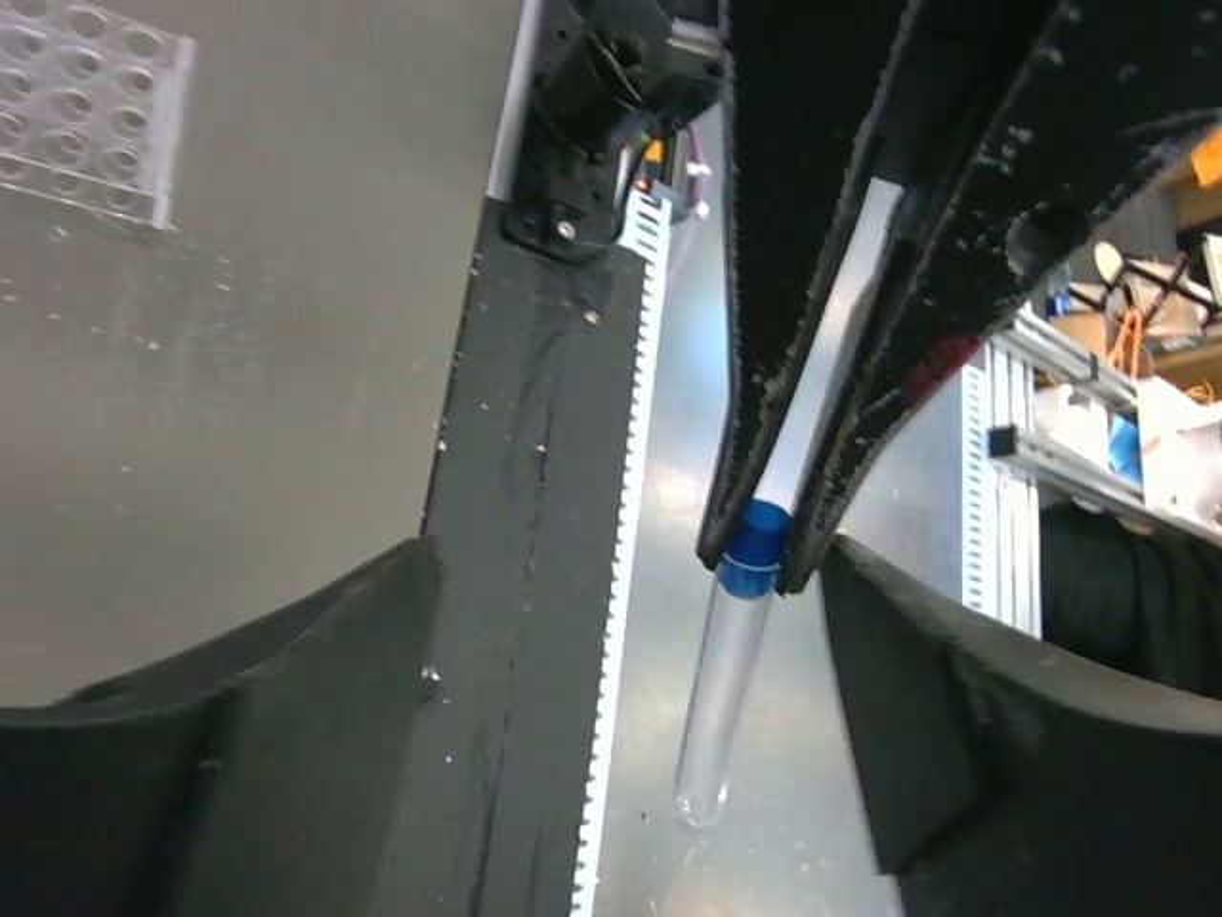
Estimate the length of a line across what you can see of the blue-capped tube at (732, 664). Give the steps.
True span ~ 1.1 cm
Edges: (700, 657), (752, 669)
Span in the image = sqrt((752 - 700)**2 + (669 - 657)**2) = 53 px
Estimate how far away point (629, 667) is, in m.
0.43
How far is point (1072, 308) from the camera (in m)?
2.65
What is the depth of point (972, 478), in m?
0.67
